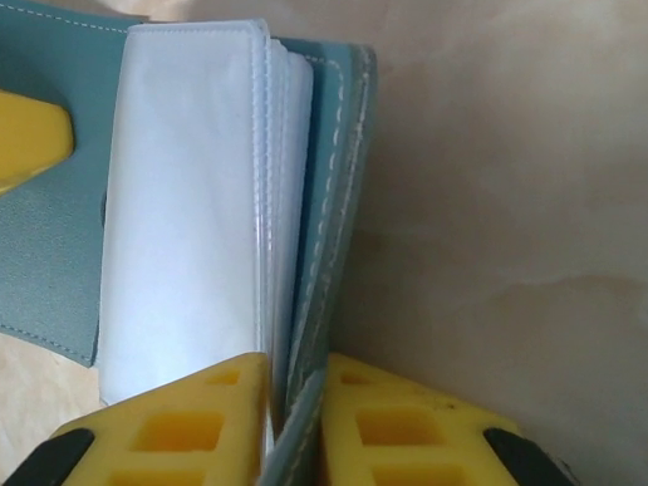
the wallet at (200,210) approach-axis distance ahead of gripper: 0.02 m
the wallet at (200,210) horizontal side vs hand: Left
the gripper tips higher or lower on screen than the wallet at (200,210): Lower
